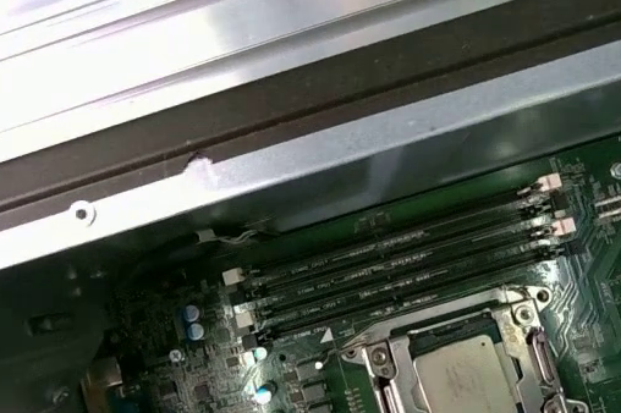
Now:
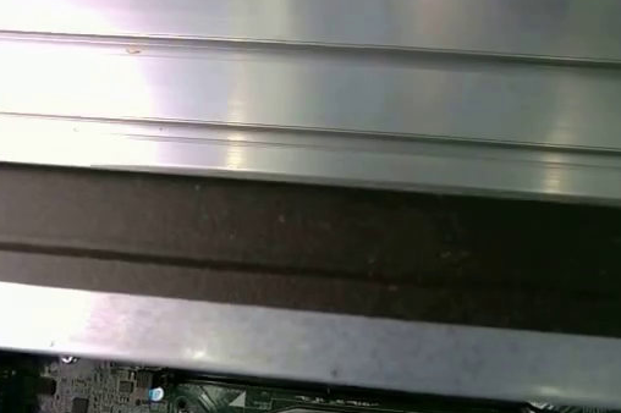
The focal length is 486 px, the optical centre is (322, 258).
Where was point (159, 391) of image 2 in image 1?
[263, 350]
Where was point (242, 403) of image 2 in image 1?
[330, 337]
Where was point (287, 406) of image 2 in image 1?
[366, 325]
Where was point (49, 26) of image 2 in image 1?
[54, 107]
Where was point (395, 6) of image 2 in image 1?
out of view
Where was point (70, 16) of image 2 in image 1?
[68, 93]
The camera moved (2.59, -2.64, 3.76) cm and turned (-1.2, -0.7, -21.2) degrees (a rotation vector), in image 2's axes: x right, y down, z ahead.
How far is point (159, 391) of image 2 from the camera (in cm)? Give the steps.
In image 1: (263, 350)
Lens distortion: small
With the camera's turn undone = (263, 350) rotated by (1.2, 0.7, 21.2) degrees = (242, 313)
Shift in x = 242 - 159 = 83 px
Pixels from centre = 242 - 322 = -80 px
Depth = (focal length * move right - pixels from centre * move ahead) / shift = (486 * 2.59 - (-80) * 3.76) / 83 = (1258.74 - (-300.8)) / 83 = 1559.54 / 83 = 18.8 cm
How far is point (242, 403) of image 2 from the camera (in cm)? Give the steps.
In image 1: (330, 337)
Lens distortion: small
With the camera's turn undone = (330, 337) rotated by (1.2, 0.7, 21.2) degrees = (309, 325)
Shift in y = 325 - 403 = -78 px
Pixels from centre = 325 - 258 = 67 px
Depth = (focal length * move down - pixels from centre * move ahead) / shift = (486 * (-2.64) - 67 * 3.76) / (-78) = (-1283.04 - 251.92) / (-78) = -1534.96 / (-78) = 19.7 cm
